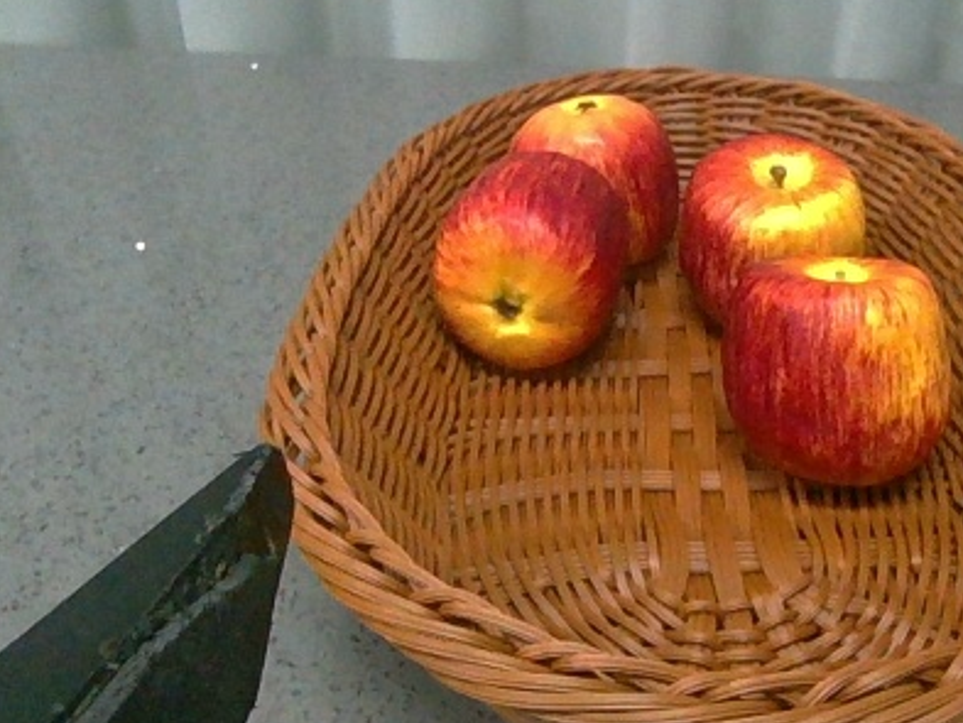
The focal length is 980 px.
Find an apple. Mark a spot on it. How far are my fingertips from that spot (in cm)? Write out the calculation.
Where the fingertips would meet: pixel (682, 460), depth ≈ 10.2 cm
Apple: pixel (530, 246), depth ≈ 31.2 cm
Ahead = object depth − fingertip depth = 31.2 − 10.2 = 21.0 cm
Right of the fingertips ≈ -3.0 cm
Down from the fingertips ≈ -2.4 cm
Total distance = √(ahead² + right² + down²) = √(21.0² + (-3.0)² + (-2.4)²) = 21.3 cm
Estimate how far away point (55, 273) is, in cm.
42.2
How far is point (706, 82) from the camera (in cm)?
45.3
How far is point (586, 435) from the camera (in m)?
0.32
